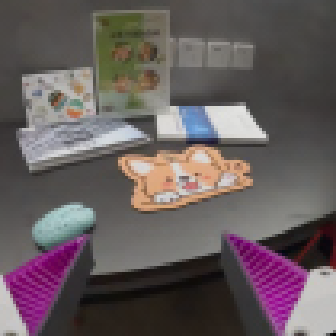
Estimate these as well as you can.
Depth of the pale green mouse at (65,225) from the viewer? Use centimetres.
37 cm
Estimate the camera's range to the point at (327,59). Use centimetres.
106 cm
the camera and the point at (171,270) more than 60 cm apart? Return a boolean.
false
